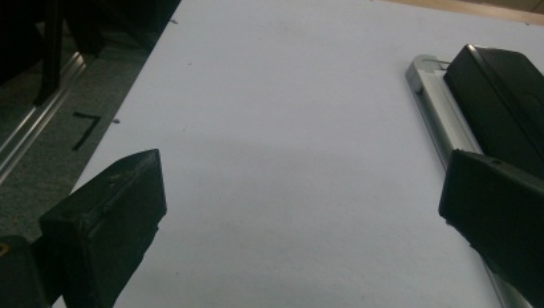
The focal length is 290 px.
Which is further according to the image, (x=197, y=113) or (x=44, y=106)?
(x=44, y=106)

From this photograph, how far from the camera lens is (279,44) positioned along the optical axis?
0.251 meters

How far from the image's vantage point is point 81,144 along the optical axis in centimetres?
95.1

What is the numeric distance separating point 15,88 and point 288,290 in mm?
1368

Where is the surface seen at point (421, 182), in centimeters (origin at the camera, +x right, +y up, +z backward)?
(9.1, -1.7, -17.5)

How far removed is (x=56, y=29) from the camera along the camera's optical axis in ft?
3.447

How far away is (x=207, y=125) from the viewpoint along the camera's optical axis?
0.595ft

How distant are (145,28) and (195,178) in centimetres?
124.6

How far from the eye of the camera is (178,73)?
20.9 centimetres

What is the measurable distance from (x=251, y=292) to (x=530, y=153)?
0.167 m

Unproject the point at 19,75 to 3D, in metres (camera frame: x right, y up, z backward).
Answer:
(-0.969, 0.303, -1.098)

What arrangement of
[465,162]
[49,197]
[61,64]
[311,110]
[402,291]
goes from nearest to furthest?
1. [465,162]
2. [402,291]
3. [311,110]
4. [49,197]
5. [61,64]

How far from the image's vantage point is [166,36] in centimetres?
23.8

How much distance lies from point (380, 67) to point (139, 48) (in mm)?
1331

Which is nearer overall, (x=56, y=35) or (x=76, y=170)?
(x=76, y=170)

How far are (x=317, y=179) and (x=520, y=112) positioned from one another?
0.129m

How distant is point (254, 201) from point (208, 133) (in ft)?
0.177

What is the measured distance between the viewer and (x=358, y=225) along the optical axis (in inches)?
5.97

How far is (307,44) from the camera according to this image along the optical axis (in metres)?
0.257

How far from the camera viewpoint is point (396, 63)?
0.259 metres

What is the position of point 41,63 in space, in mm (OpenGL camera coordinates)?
(-892, 352, -1109)

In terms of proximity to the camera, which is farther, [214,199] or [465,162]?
[214,199]

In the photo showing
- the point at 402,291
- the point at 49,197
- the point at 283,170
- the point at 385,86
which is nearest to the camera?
the point at 402,291
